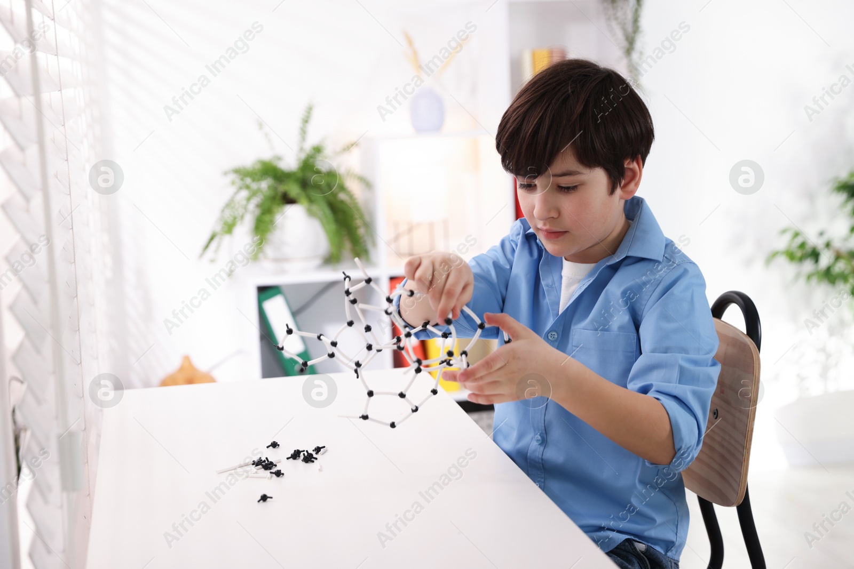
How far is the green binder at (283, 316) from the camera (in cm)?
245.7
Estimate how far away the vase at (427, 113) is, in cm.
253.9
